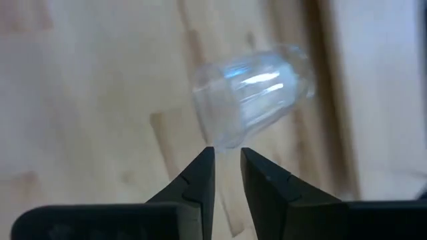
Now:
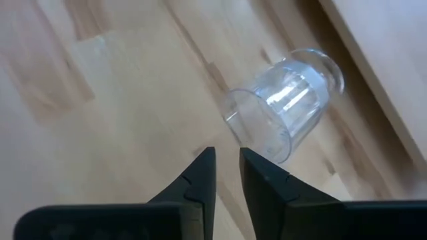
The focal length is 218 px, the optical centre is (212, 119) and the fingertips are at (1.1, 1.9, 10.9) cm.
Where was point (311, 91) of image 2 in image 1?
[281, 89]
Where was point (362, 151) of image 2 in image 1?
[311, 157]
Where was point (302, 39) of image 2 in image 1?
[291, 33]
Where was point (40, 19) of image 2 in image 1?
out of view
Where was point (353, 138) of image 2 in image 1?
[308, 144]
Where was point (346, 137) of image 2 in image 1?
[302, 141]
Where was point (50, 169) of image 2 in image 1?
out of view
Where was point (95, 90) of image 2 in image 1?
[54, 17]
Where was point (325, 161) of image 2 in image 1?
[276, 157]
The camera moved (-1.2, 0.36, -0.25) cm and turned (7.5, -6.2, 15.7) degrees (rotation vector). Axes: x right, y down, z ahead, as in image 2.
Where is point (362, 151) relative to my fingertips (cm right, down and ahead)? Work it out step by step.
Same point in image 1: (311, 157)
Lens distortion: small
Without the rotation = (311, 157) rotated by (-7.5, 6.2, -15.7) degrees = (355, 156)
Parallax in x = 355 − 362 = -7 px, too small to triangulate
Estimated depth ≈ 26.3 cm
Right of the camera ≈ 18.4 cm
Down from the camera ≈ 4.0 cm
From the fingertips = (right, down, depth) − fingertips = (18.4, 4.0, 26.3) − (1.1, 1.9, 10.9) = (17.3, 2.1, 15.4) cm
If I closed now, would that point be between the fingertips? no
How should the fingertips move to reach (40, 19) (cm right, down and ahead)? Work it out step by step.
Same point in image 1: out of view, so can't triangulate
Estimated depth ≈ 16.9 cm
Right of the camera ≈ -13.5 cm
Down from the camera ≈ -7.9 cm
From the fingertips = (right, down, depth) − fingertips = (-13.5, -7.9, 16.9) − (1.1, 1.9, 10.9) = (-14.6, -9.8, 6.0) cm
If I closed now, would that point be between the fingertips? no
